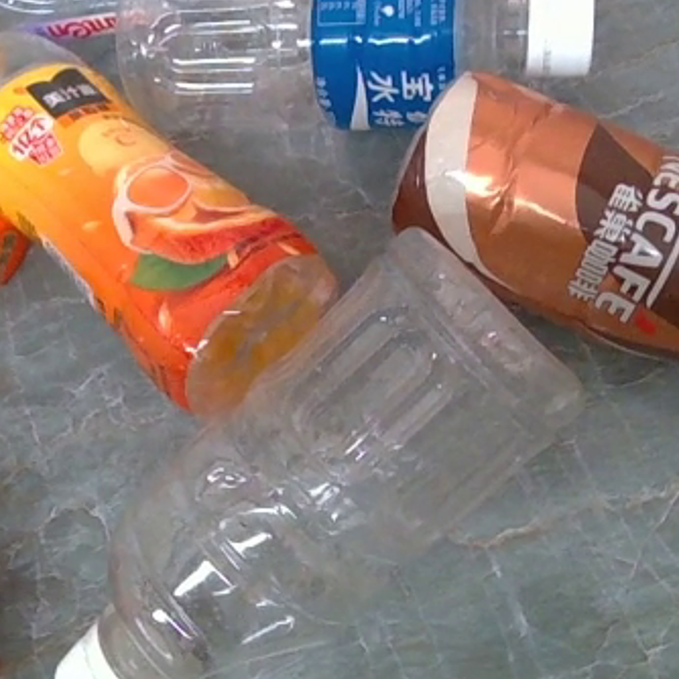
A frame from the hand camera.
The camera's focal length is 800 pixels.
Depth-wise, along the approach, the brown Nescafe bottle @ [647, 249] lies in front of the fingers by 11.1 centimetres.
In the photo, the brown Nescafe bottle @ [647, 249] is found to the right of the gripper.
